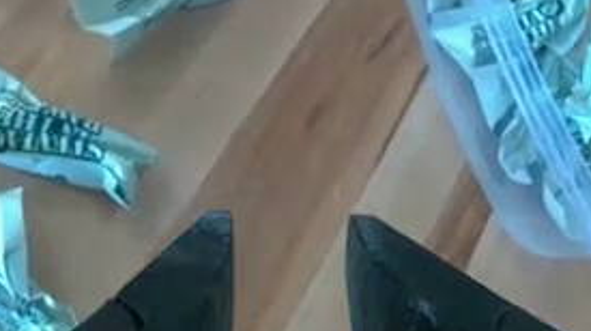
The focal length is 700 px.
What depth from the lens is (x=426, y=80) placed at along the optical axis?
0.248 meters

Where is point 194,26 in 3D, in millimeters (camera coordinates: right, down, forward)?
(-32, -43, 213)

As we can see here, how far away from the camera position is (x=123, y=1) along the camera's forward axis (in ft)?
0.634

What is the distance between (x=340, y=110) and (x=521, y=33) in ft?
0.194

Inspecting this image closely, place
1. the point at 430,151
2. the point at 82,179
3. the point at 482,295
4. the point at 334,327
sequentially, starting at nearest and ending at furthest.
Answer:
the point at 482,295 → the point at 82,179 → the point at 334,327 → the point at 430,151

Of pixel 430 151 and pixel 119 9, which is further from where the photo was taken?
pixel 430 151

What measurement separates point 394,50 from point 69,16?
112mm

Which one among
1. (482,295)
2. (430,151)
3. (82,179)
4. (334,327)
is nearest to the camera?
(482,295)

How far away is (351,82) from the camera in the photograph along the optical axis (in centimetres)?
23.4

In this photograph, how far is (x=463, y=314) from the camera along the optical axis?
0.076m

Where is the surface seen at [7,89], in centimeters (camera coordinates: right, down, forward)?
(-7.5, -2.0, 17.5)

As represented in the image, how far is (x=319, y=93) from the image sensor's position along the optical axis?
22.7 cm

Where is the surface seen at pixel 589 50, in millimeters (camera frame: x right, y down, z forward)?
(102, -40, 249)

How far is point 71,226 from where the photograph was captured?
18.1cm

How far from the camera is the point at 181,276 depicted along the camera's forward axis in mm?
83

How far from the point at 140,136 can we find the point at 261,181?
0.039 metres

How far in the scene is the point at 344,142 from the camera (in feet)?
0.742

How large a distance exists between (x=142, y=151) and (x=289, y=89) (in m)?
0.058

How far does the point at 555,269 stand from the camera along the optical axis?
9.88 inches

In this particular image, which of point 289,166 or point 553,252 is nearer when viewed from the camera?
point 289,166

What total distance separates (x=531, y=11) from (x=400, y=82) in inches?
1.95

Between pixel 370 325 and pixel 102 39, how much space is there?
0.135 meters

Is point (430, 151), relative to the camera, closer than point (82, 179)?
No
